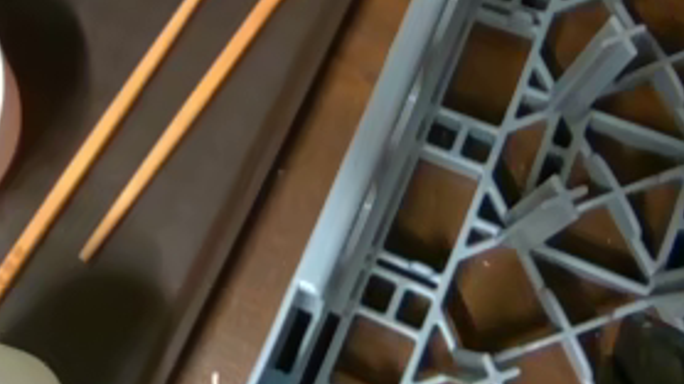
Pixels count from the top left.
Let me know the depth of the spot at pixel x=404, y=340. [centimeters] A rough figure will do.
31 centimeters.
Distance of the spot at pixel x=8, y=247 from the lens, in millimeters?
329 millimeters.
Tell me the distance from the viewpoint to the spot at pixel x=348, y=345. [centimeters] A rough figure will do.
32 centimeters.
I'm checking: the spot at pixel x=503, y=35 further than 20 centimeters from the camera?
Yep.
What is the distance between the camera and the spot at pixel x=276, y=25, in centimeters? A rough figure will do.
34 centimeters.
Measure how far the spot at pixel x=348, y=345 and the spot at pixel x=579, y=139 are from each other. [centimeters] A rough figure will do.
12 centimeters.
